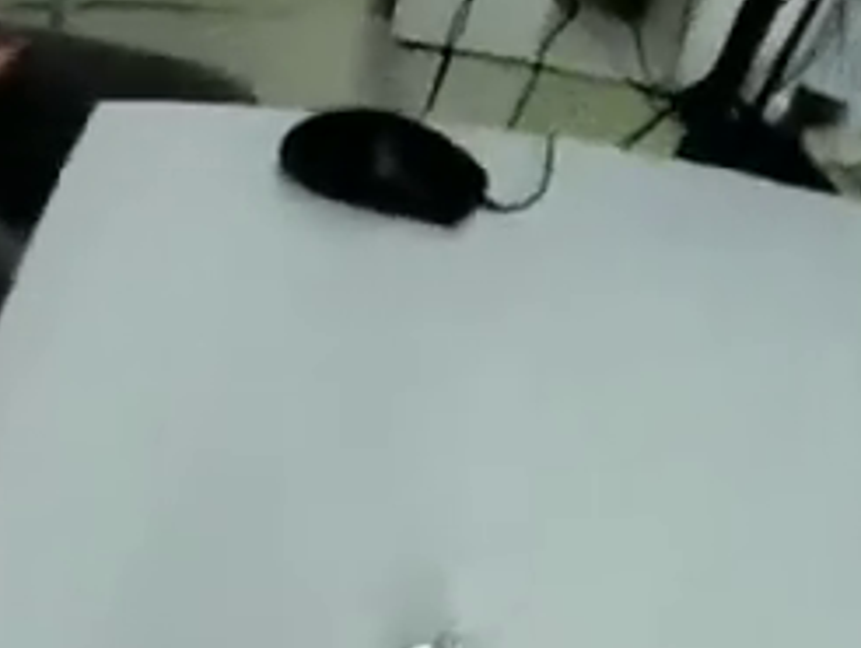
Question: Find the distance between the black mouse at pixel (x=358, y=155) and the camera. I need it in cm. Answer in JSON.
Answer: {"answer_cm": 37.3}

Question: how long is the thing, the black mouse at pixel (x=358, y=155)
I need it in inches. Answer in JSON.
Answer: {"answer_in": 4.4}

